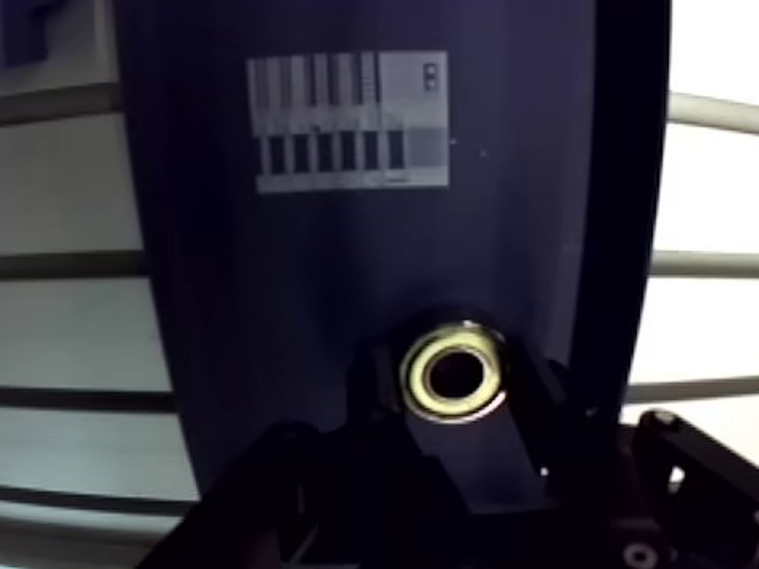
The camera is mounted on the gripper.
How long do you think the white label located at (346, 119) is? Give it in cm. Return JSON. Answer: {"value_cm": 5.0}
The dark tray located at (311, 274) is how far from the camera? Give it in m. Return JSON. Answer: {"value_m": 0.170}
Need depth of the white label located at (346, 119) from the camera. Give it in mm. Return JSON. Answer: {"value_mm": 151}
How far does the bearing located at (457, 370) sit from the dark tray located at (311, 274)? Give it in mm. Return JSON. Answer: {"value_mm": 52}
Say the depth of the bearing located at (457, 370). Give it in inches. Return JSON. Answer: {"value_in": 7.1}
